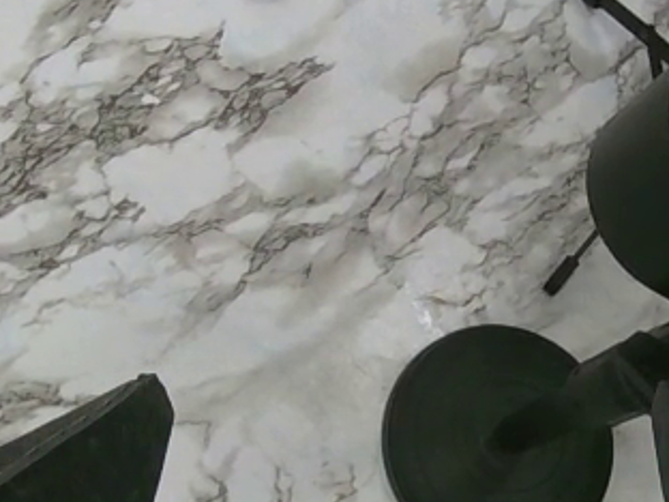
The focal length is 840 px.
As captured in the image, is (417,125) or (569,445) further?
(417,125)

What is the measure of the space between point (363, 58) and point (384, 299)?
0.434 feet

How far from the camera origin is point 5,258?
1.255 ft

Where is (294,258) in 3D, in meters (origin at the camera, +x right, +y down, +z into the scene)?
(-0.017, 0.004, 0.402)

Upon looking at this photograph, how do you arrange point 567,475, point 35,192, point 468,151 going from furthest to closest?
point 468,151
point 35,192
point 567,475

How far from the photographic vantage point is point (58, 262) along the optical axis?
15.15 inches

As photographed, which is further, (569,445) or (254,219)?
(254,219)

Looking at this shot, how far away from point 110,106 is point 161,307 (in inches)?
4.03

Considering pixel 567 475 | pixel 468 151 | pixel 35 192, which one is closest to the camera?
pixel 567 475

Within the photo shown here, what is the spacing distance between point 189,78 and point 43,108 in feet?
0.222

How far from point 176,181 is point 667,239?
27.4cm

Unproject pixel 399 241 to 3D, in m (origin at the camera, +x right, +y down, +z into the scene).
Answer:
(0.033, -0.005, 0.413)

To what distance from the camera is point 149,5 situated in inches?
17.33

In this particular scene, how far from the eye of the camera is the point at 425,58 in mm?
455

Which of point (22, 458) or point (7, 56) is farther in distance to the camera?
point (7, 56)

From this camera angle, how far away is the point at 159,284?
0.388m

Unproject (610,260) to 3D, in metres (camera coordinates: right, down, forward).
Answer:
(0.145, 0.005, 0.427)

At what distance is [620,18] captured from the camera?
18.80 inches

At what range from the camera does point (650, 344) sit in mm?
231

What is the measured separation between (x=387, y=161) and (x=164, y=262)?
0.120 metres

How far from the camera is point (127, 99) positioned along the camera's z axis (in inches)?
16.50

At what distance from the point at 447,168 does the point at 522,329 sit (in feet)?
0.302

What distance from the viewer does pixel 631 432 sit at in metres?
0.394
